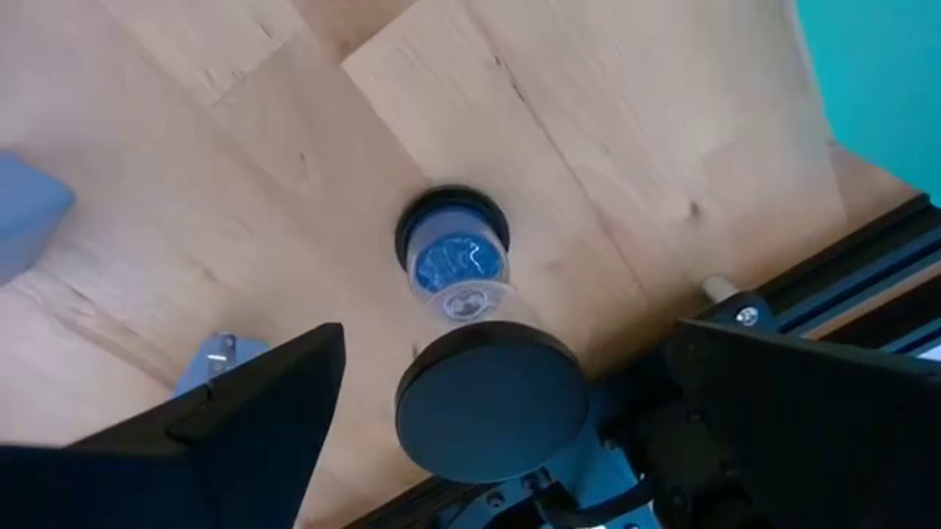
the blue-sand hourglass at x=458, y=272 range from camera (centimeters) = 16.7
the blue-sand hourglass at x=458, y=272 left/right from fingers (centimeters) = left: 1.4
